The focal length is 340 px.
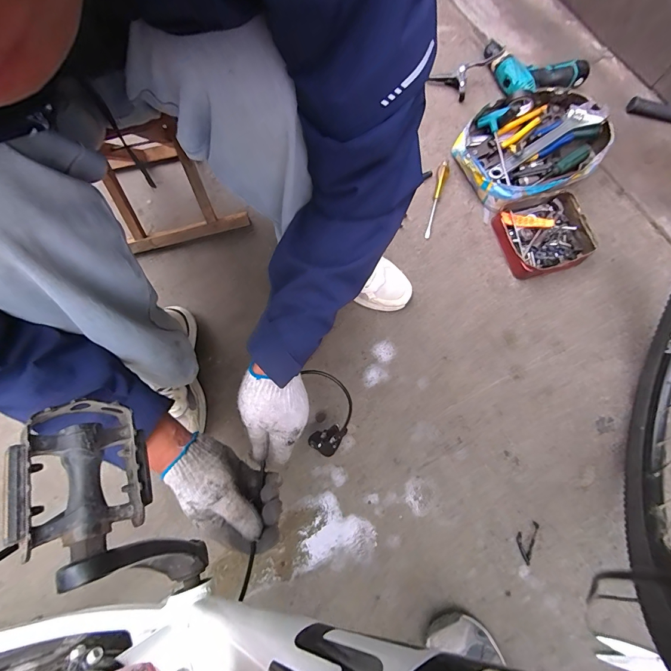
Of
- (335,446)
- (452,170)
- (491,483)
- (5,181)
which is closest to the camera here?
(5,181)

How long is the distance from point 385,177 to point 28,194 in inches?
10.68

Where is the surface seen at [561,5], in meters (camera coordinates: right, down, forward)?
(0.633, -0.924, 0.963)

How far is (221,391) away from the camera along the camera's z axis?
0.681m

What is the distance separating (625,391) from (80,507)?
842 millimetres

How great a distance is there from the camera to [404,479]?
2.069 feet

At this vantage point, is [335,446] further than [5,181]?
Yes

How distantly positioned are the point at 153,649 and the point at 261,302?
21.63 inches

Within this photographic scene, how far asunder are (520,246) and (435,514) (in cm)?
55.6

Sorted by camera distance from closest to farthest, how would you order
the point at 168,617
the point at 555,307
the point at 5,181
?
the point at 5,181 → the point at 168,617 → the point at 555,307

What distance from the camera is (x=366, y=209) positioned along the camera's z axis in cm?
32.7

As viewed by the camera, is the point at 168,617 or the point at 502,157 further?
the point at 502,157

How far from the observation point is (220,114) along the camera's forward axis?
0.262 metres

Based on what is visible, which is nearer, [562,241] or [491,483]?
[491,483]

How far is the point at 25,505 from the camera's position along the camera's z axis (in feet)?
0.648

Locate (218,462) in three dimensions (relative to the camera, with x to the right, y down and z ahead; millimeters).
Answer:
(-137, 149, 402)

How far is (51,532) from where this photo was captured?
20.1 centimetres

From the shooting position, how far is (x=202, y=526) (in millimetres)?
393

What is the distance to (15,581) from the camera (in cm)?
60.0

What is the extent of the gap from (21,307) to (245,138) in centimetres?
24.4

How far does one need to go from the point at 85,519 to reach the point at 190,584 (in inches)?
7.48

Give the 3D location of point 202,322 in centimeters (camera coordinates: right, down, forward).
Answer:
(-27.2, -2.6, 70.2)

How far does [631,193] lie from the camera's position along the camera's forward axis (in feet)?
2.571
